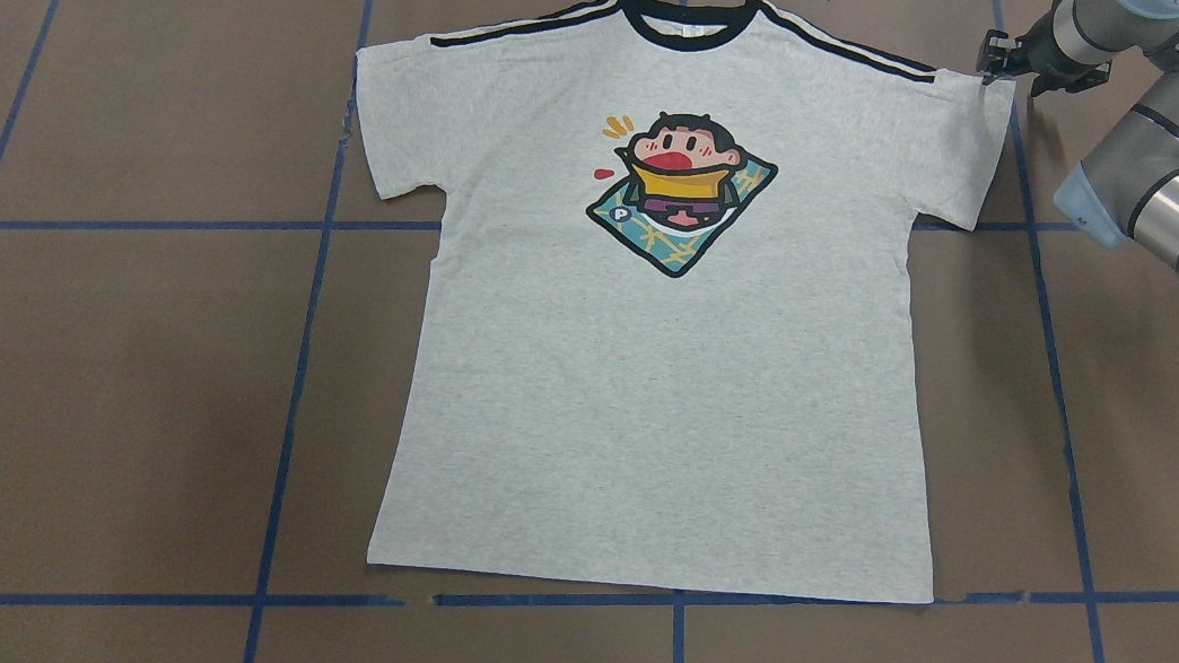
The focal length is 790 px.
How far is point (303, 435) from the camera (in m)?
0.810
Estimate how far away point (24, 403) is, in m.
0.818
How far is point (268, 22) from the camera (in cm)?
99.0
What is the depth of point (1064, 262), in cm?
89.1
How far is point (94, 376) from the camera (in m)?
0.826
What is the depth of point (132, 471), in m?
0.792
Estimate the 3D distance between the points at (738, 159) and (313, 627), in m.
0.656
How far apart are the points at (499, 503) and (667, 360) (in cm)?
22.2
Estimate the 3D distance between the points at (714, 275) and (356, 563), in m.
0.462
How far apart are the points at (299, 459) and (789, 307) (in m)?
0.528
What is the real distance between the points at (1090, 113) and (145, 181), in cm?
111.9
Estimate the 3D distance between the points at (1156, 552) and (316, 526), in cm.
83.0
